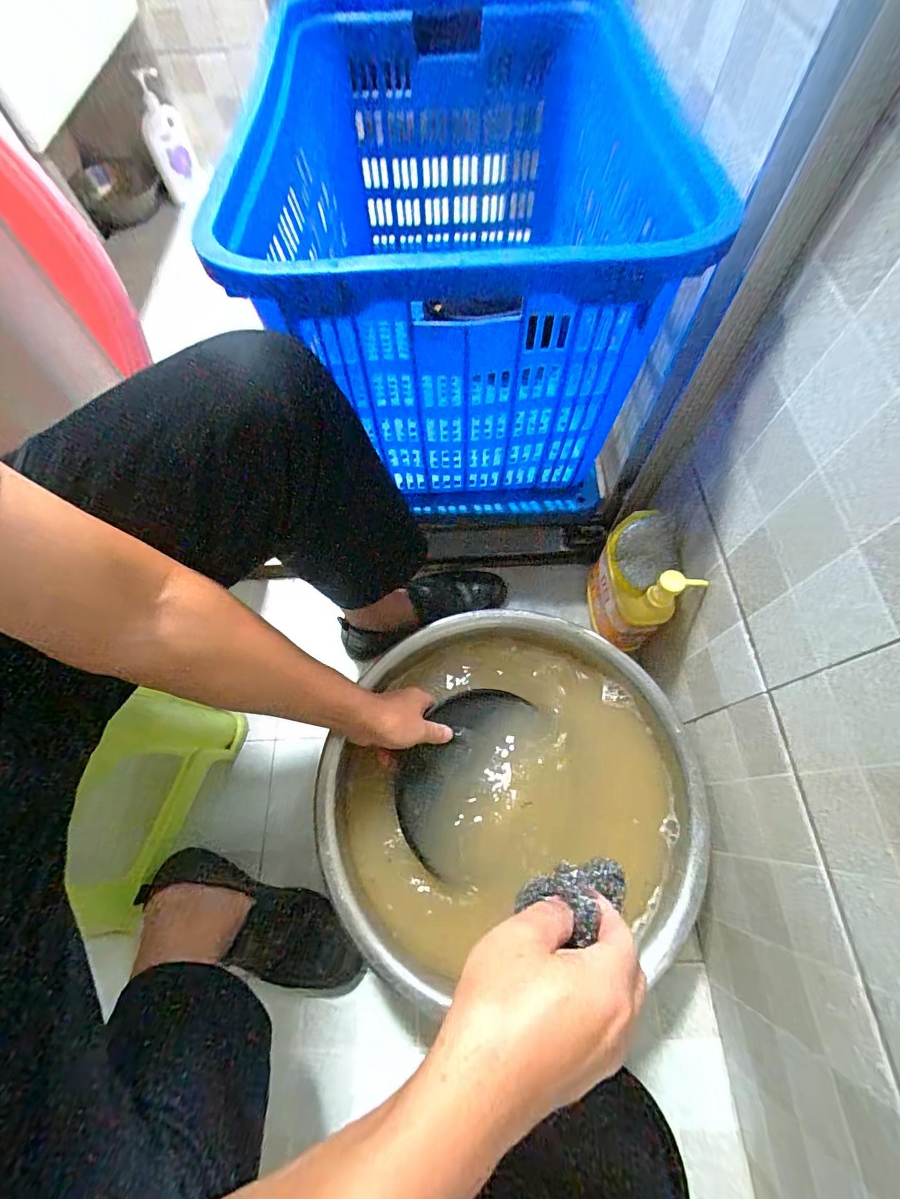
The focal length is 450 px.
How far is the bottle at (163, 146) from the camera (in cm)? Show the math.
Edge pixels: (137, 69), (192, 200)
Physical size ≈ 37.4 cm
Apparent size = √((192 − 137)² + (200 − 69)²) = 142 px
Distance from the camera = focal length × physical size ÷ apparent size = 450 × 37.4 ÷ 142 = 118.5 cm
